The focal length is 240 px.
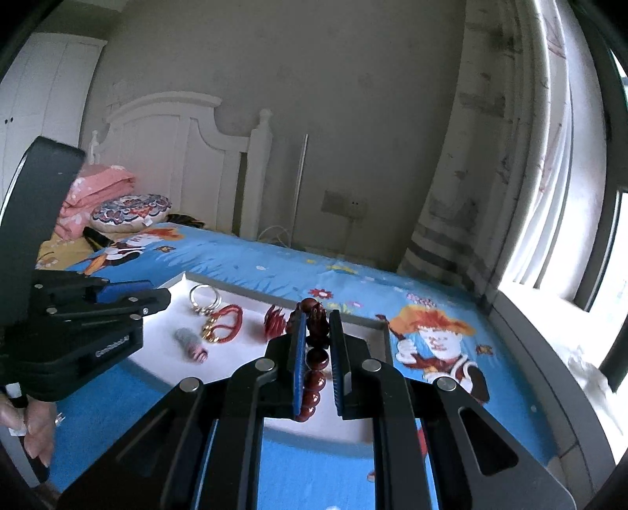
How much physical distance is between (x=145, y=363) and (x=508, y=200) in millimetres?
640

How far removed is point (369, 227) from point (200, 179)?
794 mm

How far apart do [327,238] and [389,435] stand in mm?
978

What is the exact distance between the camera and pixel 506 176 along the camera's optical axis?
412mm

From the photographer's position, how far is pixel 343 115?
2.731 ft

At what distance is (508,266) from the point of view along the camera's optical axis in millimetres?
361

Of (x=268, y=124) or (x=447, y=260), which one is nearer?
(x=447, y=260)

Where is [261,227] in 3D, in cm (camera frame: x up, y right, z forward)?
(14.6, -23.7, 103.7)

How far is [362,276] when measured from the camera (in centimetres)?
49.0

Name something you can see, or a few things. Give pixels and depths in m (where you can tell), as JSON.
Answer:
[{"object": "window sill", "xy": [550, 334]}, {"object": "small pale roll", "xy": [191, 343], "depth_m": 0.219}]

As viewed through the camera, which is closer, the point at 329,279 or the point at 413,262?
the point at 329,279

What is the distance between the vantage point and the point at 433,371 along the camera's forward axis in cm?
25.8

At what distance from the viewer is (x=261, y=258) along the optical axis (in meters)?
0.483

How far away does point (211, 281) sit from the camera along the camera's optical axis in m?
0.315

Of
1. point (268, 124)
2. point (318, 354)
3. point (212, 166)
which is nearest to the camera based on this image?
point (318, 354)

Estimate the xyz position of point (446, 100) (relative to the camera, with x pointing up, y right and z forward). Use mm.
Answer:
(647, 528, 713)

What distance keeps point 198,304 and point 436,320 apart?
1.238 ft

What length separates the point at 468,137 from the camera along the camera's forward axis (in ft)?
1.771
